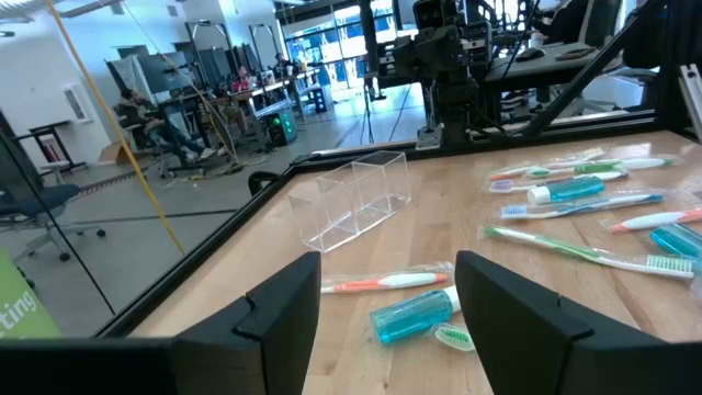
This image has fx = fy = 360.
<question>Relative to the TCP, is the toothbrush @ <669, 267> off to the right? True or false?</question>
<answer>True</answer>
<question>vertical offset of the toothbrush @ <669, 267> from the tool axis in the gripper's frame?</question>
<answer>Down 10.2 cm</answer>
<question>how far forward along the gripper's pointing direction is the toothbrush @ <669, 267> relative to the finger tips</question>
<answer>17.1 cm</answer>
